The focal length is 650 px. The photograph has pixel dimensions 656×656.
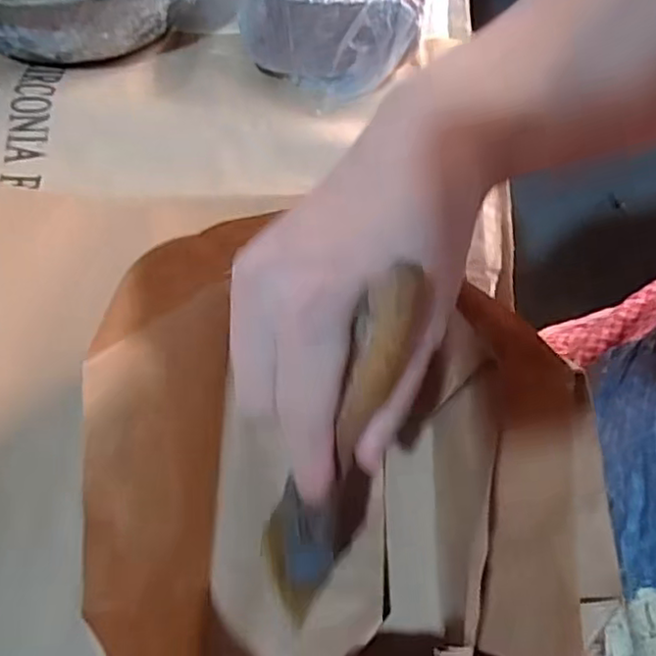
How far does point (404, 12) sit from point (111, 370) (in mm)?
294

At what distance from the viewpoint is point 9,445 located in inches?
12.55

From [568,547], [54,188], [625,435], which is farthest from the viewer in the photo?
[54,188]

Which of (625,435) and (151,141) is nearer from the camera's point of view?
(625,435)

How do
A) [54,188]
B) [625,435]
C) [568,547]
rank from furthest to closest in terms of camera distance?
1. [54,188]
2. [625,435]
3. [568,547]

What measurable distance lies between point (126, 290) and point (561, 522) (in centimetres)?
20.2

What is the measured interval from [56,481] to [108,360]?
0.083 m

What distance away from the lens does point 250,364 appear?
206 mm

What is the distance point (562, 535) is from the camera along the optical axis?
237 mm

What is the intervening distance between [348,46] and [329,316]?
297mm

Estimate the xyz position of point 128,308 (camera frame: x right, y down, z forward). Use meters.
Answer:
(-0.087, -0.008, 0.290)

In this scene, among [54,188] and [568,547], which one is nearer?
[568,547]

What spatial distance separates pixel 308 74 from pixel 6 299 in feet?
0.808

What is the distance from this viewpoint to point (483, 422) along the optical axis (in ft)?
0.819

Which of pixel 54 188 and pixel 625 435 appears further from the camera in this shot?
pixel 54 188

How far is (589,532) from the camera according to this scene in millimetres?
262

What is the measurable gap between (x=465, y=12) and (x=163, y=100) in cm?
24.3

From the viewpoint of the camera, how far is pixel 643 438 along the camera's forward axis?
30.6 cm

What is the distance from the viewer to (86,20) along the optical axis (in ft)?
1.398

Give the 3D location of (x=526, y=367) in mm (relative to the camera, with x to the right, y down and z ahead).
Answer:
(83, 17, 270)

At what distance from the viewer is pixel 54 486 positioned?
1.036 ft

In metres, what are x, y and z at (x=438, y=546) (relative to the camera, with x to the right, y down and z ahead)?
(0.050, 0.099, 0.287)

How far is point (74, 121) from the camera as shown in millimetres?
436
